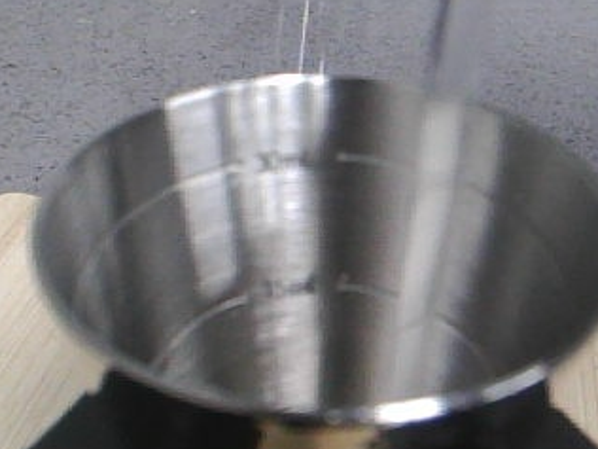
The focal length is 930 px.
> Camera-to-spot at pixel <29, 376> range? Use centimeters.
25.4
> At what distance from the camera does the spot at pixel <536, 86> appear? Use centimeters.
47.7
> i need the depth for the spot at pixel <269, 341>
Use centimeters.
14.4
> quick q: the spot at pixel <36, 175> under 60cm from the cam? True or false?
true
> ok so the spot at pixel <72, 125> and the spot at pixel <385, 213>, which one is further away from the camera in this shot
spot at pixel <72, 125>
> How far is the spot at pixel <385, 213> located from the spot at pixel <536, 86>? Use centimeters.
36.4
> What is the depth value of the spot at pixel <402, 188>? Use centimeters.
13.5
